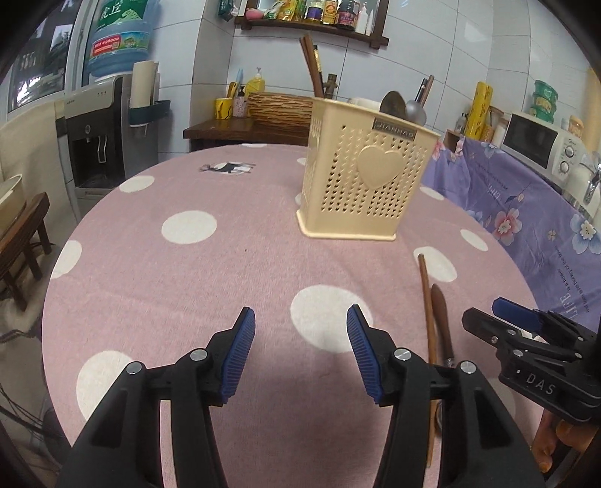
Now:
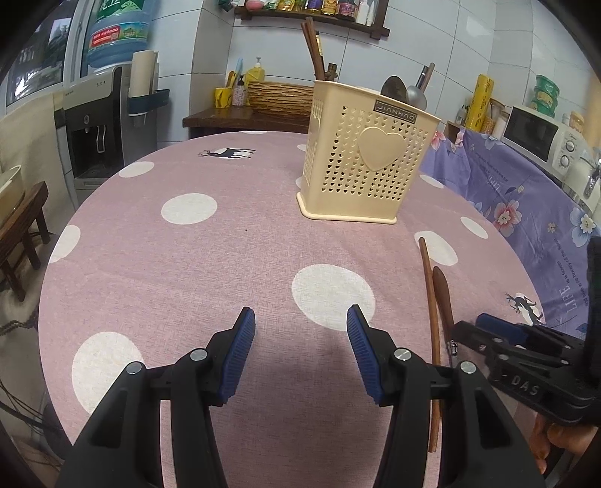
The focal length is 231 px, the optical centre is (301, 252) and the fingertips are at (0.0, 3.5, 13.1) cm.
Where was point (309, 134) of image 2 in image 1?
[308, 149]
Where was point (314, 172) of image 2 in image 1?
[313, 191]
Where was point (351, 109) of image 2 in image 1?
[349, 128]
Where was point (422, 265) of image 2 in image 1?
[421, 282]
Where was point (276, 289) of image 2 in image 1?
[275, 311]
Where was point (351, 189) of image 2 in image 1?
[350, 207]
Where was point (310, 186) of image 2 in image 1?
[309, 205]
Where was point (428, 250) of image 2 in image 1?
[426, 267]
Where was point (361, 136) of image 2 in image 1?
[360, 155]
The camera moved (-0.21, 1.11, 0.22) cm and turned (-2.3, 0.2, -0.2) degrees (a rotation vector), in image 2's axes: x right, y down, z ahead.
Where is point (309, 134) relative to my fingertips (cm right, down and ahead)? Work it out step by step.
In image 1: (308, 149)
Lens distortion: small
With the camera's turn undone = (308, 149) rotated by (2.3, -0.2, 0.2) degrees = (308, 138)
Parallax in y = 138 - 134 = 4 px, too small to triangulate
Depth by eye: about 24.5 cm
Right of the camera: about 0.9 cm
Down from the camera: about -13.7 cm
Offset = (right, down, depth) - fingertips = (0.9, -13.7, 24.5) - (0.0, 3.5, 13.1) = (0.9, -17.2, 11.4) cm
Between the fingers? no
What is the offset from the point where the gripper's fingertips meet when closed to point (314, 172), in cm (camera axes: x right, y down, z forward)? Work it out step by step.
In image 1: (313, 191)
Lens distortion: small
With the camera's turn undone = (313, 191) rotated by (2.3, -0.2, 0.2) degrees = (313, 181)
Parallax in y = 181 - 172 = 9 px, too small to triangulate
Depth by eye: about 23.6 cm
Right of the camera: about 1.4 cm
Down from the camera: about -8.5 cm
Offset = (right, down, depth) - fingertips = (1.4, -8.5, 23.6) - (0.0, 3.5, 13.1) = (1.4, -12.0, 10.5) cm
Between the fingers? no
